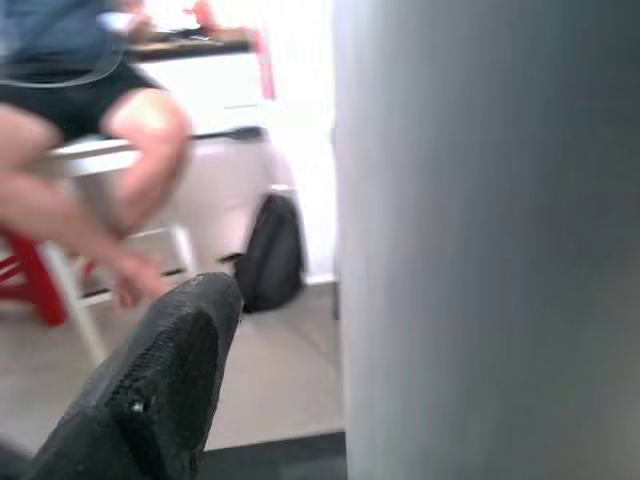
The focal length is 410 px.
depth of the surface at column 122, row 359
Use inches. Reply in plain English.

The depth of the surface at column 122, row 359 is 2.6 inches.

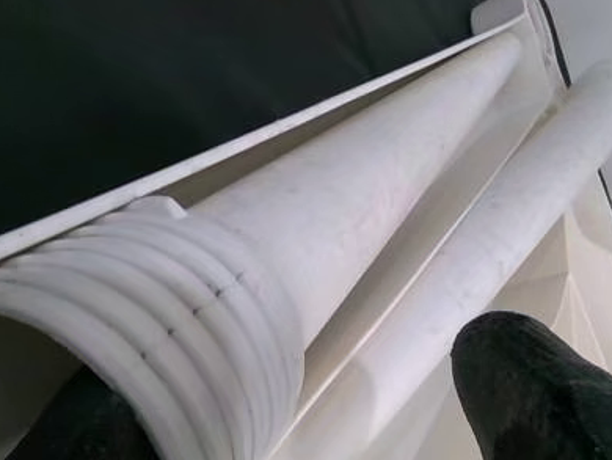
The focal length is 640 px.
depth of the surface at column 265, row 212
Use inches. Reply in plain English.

The depth of the surface at column 265, row 212 is 4.9 inches.

